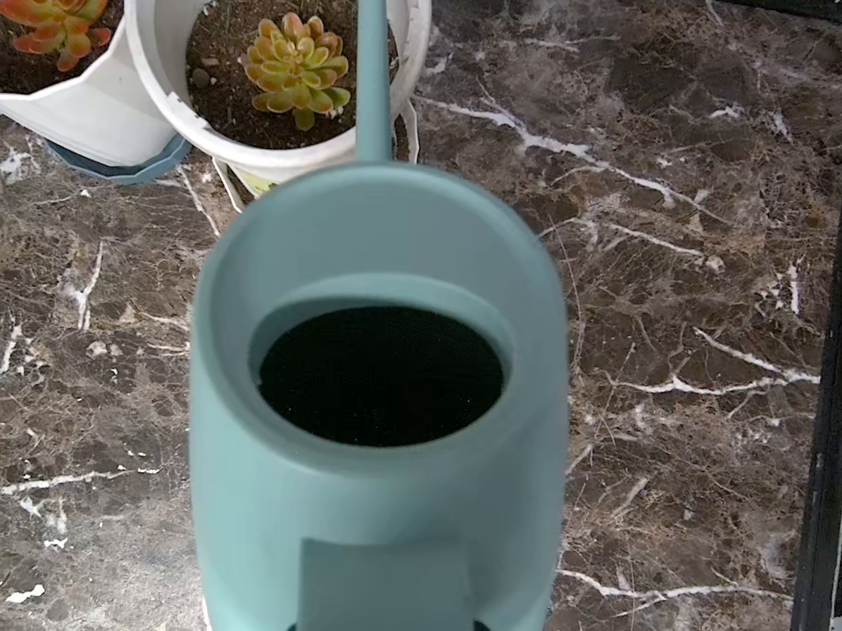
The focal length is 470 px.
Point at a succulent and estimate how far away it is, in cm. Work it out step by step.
Position in the image: (296, 62)
Edges: (256, 84), (343, 56)
Size in the image = √((343 - 256)² + (84 - 56)²) = 91 px
Real size ≈ 5.6 cm
Depth = focal length × real size / size in the image = 470 × 5.6 / 91 = 28.9 cm
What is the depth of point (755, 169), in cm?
41.2
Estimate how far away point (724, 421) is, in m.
0.404
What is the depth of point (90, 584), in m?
0.385
